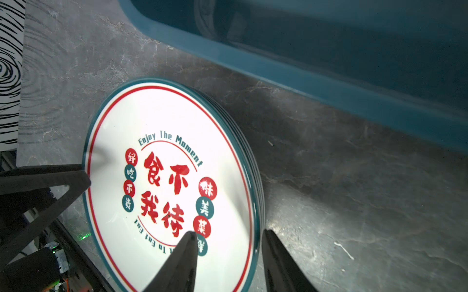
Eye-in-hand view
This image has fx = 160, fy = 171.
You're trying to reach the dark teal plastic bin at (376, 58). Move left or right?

Right, as far as I can tell.

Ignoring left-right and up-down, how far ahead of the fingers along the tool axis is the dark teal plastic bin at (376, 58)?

53mm in the pointing direction.

